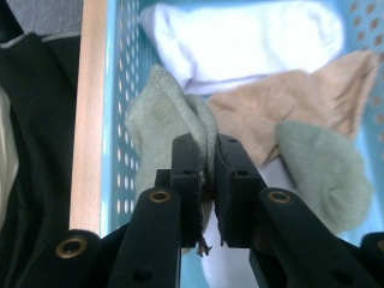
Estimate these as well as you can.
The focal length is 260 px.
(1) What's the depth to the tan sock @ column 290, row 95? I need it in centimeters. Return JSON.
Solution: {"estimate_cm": 22.1}
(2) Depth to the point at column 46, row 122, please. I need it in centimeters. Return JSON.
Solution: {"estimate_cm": 24.7}
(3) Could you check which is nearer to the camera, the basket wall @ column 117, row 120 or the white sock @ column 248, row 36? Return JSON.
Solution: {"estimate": "basket wall"}
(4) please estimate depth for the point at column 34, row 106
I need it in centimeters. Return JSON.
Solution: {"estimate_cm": 24.8}
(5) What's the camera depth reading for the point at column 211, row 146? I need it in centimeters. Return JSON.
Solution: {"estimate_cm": 10.5}
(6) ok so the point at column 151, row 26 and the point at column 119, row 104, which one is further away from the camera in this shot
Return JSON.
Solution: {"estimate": "point at column 151, row 26"}
